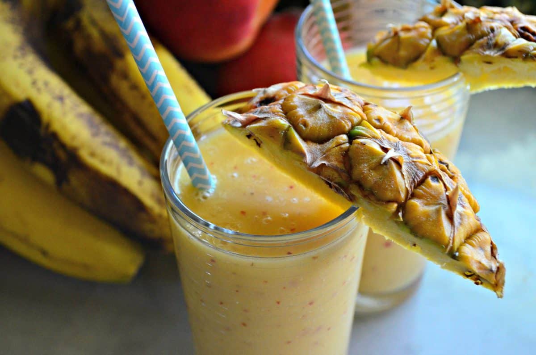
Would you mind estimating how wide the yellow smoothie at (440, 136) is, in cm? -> 5.6 cm
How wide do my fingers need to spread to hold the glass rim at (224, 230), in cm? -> 6.3 cm
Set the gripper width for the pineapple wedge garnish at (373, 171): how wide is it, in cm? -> 3.7 cm
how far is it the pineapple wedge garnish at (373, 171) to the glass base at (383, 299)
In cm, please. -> 14.3 cm
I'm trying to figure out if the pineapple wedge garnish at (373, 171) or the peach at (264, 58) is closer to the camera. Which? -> the pineapple wedge garnish
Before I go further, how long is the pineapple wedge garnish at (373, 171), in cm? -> 9.8 cm
